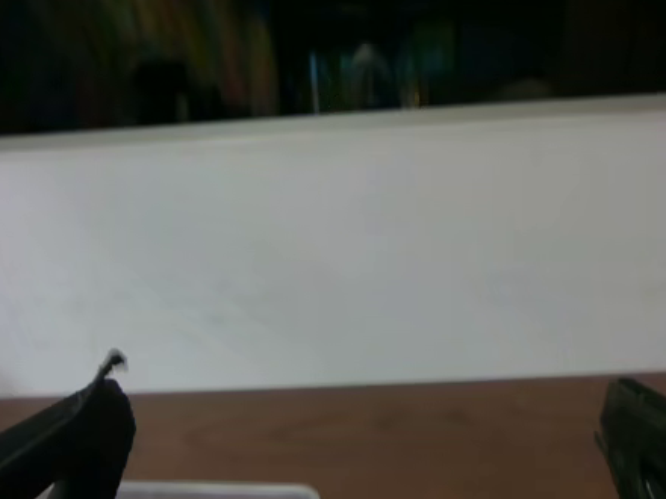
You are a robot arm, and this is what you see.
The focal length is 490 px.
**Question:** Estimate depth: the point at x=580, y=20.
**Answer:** That's 0.587 m.

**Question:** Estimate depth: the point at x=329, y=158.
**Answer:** That's 0.619 m.

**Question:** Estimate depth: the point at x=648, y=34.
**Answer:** That's 0.585 m.

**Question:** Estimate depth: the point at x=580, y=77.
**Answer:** That's 0.606 m.

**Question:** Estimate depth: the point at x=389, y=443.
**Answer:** That's 0.583 m.

